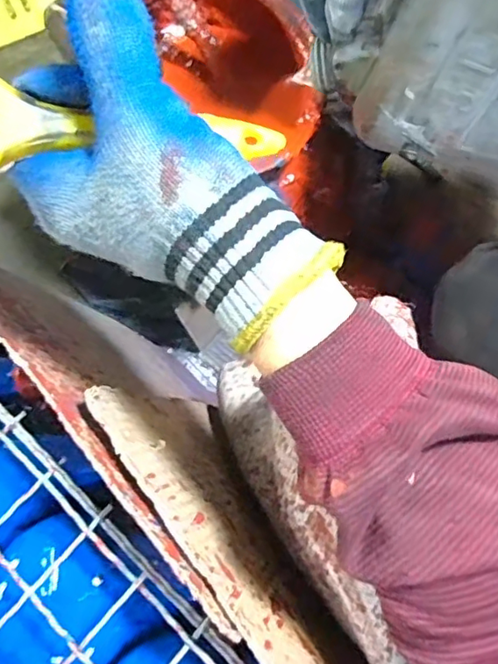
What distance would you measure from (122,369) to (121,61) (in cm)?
24.8

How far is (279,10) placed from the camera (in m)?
0.463

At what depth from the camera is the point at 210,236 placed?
0.191m

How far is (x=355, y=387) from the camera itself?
0.199 m

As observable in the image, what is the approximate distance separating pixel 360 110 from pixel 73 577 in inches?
13.62

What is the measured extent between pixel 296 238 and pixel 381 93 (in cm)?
21.6

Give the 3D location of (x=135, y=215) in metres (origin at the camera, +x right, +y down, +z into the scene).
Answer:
(-0.040, -0.042, 0.198)

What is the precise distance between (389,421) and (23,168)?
0.163 m

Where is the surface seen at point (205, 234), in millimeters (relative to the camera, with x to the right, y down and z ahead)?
(-15, -34, 192)

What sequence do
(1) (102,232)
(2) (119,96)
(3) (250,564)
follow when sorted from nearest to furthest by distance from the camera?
1. (2) (119,96)
2. (1) (102,232)
3. (3) (250,564)

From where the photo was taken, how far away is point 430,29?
0.304 m

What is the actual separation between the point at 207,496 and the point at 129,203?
0.563ft

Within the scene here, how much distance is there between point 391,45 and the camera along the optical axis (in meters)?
0.332

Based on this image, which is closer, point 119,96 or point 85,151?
point 119,96

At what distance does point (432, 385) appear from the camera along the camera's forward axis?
0.206m

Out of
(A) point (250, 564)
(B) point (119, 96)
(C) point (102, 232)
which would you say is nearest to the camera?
(B) point (119, 96)

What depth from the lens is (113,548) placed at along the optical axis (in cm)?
29.3

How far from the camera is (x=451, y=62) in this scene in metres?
0.319

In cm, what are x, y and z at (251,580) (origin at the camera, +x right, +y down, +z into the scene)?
(0.2, 11.4, 27.8)

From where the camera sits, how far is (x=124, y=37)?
180 millimetres

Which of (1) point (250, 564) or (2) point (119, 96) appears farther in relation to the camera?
(1) point (250, 564)

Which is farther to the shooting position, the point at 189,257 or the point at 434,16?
the point at 434,16

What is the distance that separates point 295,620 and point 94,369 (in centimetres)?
17.8
